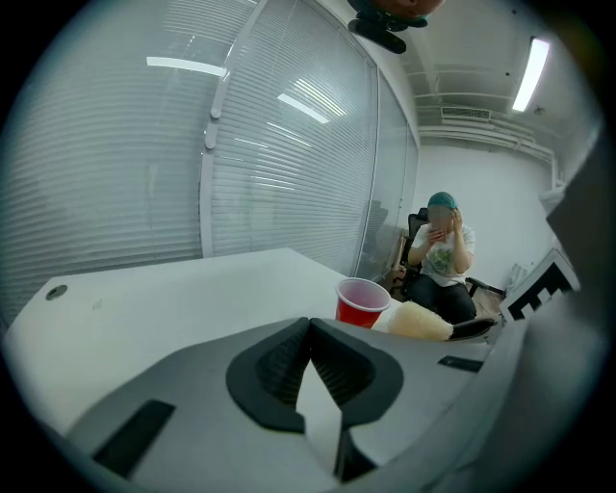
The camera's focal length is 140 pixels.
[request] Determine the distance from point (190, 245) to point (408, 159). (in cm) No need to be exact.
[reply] 254
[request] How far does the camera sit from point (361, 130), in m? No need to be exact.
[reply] 0.77
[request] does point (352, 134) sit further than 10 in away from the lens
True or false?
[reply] True
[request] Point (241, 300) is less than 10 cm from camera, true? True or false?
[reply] False
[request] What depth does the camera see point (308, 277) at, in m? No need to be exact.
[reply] 0.36
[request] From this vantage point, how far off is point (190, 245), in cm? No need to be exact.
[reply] 38
